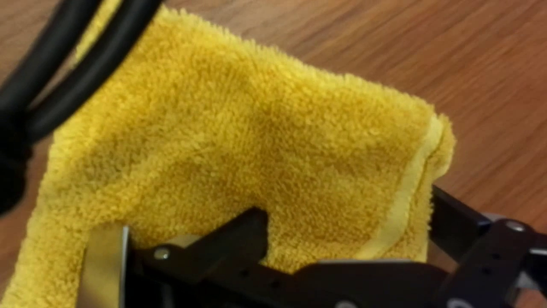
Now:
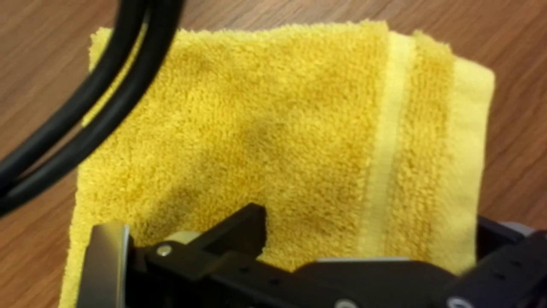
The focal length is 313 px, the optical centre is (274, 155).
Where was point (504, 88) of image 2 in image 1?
out of view
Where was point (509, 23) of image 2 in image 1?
out of view
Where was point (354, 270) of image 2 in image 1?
on the gripper
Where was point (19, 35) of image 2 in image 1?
out of view
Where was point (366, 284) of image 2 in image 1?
on the gripper
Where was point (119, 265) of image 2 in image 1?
on the gripper
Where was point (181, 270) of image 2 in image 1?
on the gripper
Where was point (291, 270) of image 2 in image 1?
on the gripper
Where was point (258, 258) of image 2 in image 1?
on the gripper
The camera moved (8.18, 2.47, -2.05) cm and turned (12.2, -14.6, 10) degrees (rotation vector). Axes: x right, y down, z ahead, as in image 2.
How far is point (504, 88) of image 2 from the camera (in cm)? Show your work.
In image 1: out of view, so can't triangulate
Depth ≈ 14.9 cm
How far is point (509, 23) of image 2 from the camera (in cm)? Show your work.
In image 1: out of view, so can't triangulate
Depth ≈ 15.2 cm
